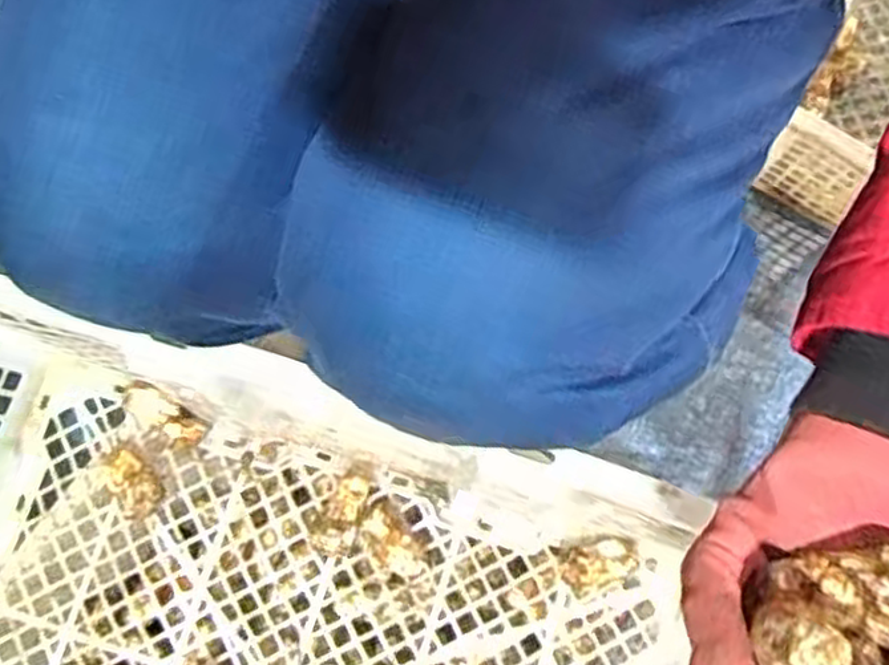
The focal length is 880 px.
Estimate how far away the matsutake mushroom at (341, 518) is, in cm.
51.8
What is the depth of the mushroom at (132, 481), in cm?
51.6
